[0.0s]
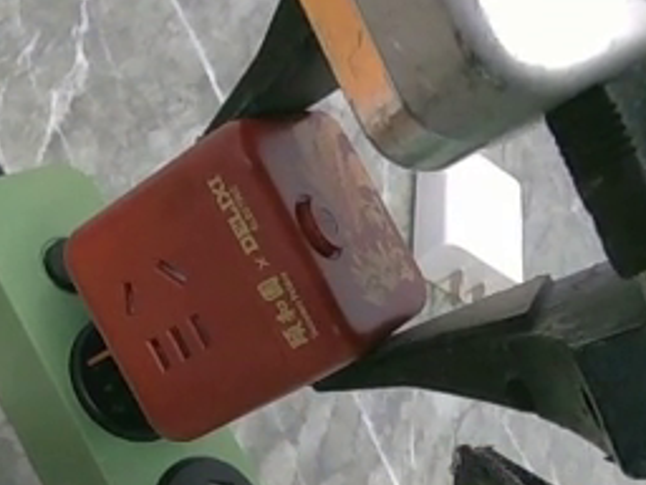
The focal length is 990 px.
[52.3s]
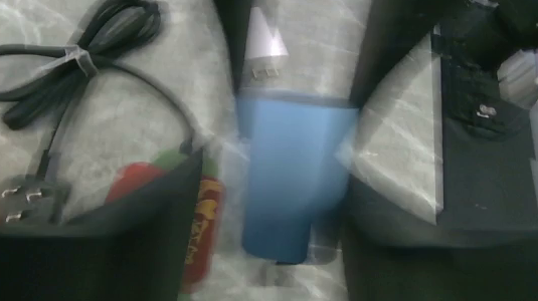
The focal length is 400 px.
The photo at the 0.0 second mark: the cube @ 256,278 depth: 20.6 cm.
